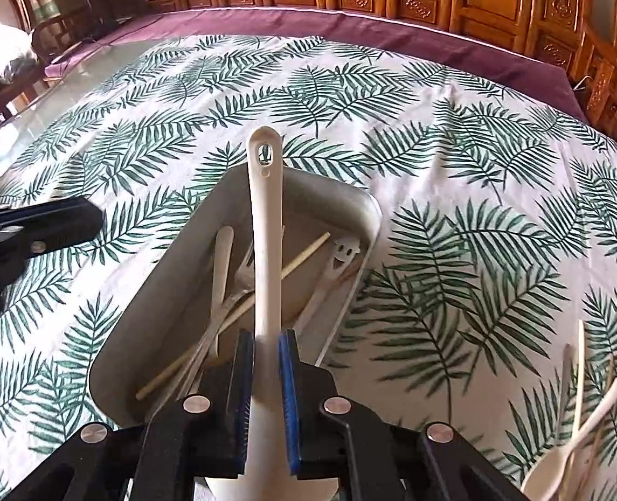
the leaf-print tablecloth at (456, 122) observed depth	36.0 cm
the white ladle at (264, 240) observed depth	13.6 cm
point (167, 377) observed depth	20.8 cm
point (125, 138) observed depth	37.7 cm
point (39, 109) observed depth	50.2 cm
point (78, 336) observed depth	22.6 cm
distance camera to point (264, 429)	10.0 cm
